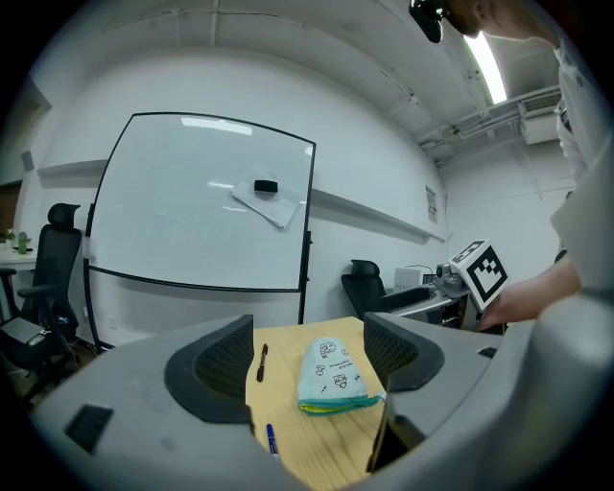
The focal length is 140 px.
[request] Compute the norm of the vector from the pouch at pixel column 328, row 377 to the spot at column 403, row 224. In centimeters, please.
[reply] ~171.2 centimeters.
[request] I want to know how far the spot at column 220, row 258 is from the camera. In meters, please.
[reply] ~0.576 meters.
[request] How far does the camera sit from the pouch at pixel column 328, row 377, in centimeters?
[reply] ~22.2 centimeters.
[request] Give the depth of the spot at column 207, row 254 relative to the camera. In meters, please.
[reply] ~0.554 meters.
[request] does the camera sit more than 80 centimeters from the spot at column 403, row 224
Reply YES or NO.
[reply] YES.
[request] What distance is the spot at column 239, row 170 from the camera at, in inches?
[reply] ~23.9 inches.
